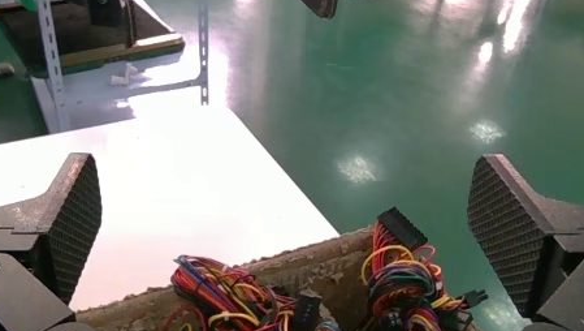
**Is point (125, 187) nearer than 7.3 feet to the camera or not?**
yes

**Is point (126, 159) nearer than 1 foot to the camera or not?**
no

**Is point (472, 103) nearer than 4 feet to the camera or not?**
no

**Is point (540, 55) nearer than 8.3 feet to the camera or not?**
no

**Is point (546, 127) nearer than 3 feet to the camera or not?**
no

